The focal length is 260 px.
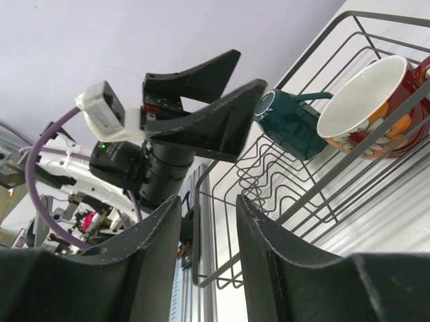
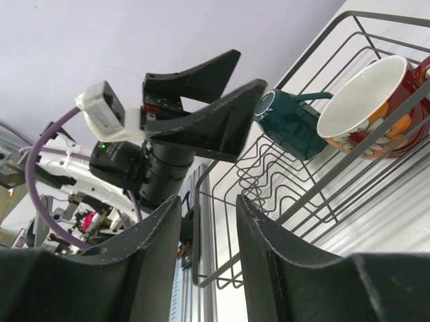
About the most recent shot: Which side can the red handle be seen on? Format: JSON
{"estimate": "right"}
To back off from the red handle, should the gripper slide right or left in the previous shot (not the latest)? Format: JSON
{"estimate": "left"}
